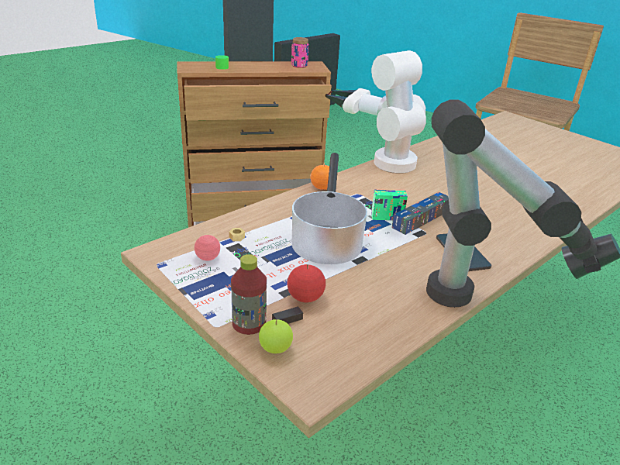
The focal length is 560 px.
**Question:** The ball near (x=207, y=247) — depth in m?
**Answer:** 1.189

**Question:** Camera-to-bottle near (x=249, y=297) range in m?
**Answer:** 0.985

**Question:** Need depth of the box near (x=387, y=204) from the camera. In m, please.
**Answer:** 1.393

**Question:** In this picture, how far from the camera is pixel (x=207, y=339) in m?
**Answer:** 1.042

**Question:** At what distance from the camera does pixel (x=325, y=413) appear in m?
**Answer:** 0.886

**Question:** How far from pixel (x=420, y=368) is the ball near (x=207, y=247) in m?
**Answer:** 0.985

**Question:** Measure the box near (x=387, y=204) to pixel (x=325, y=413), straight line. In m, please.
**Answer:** 0.644

